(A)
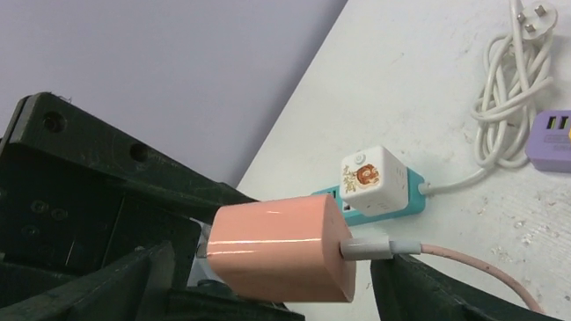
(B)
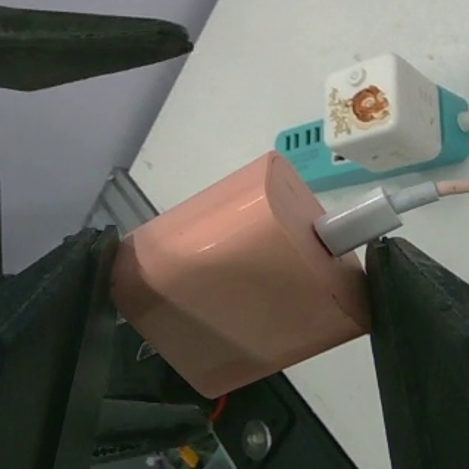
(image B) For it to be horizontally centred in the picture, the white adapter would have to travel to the left.
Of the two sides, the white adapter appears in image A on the right.
